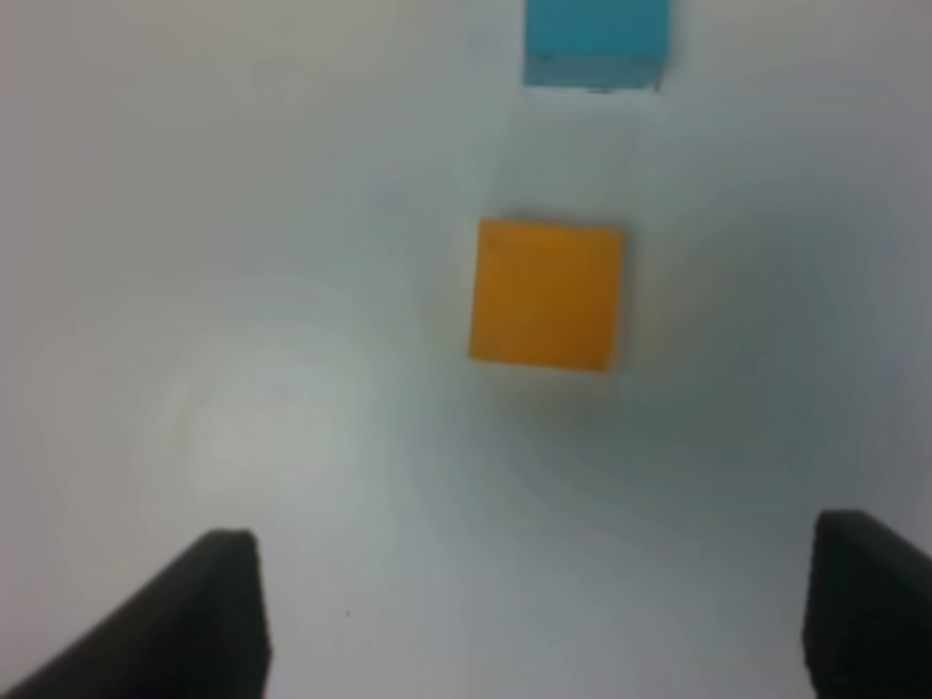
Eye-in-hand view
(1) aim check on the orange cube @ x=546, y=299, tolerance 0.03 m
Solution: yes
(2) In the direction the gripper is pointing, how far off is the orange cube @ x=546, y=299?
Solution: 14.4 cm
